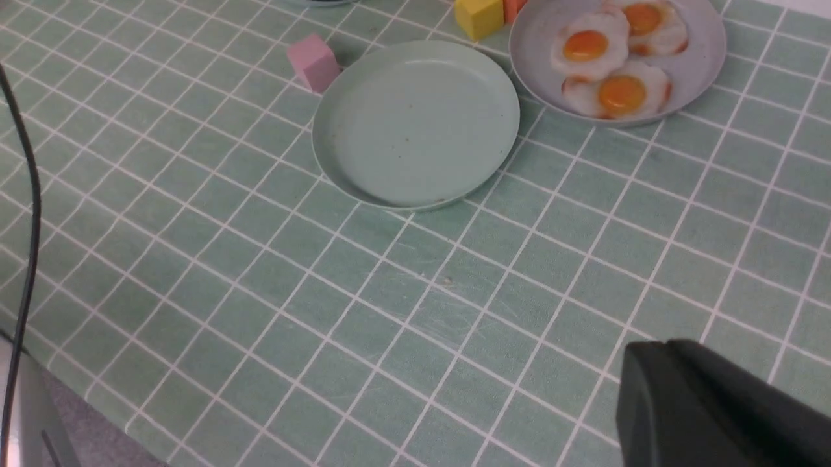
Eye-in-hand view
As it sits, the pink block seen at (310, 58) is 4cm tall.
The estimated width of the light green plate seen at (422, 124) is 19cm.
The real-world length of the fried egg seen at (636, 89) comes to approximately 9cm.
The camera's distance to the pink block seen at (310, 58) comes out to 57cm.
